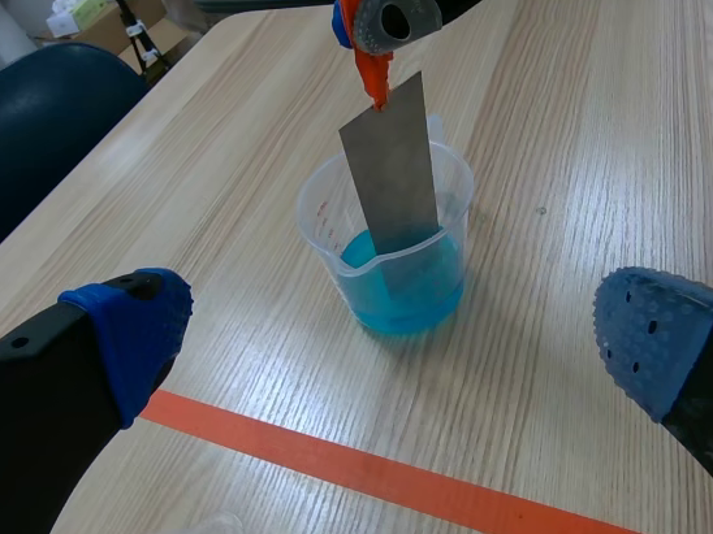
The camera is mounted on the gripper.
The spot at pixel x=521, y=78 is less than 20 cm from camera, true? Return JSON. Answer: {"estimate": false}
The spot at pixel x=635, y=42 is less than 20 cm from camera, true? Return JSON. Answer: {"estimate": false}
The spot at pixel x=143, y=178 is less than 80 cm from camera, true? Return JSON. Answer: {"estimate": true}
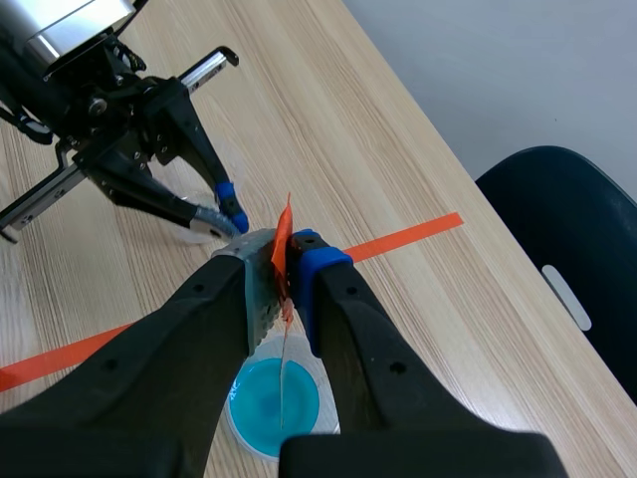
The spot at pixel x=468, y=381 is less than 70 cm from camera, true? Return JSON. Answer: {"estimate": true}
The spot at pixel x=494, y=170 is less than 32 cm from camera, true? Return JSON. Answer: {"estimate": false}
The spot at pixel x=522, y=331 is less than 20 cm from camera, true? Return JSON. Answer: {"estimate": false}
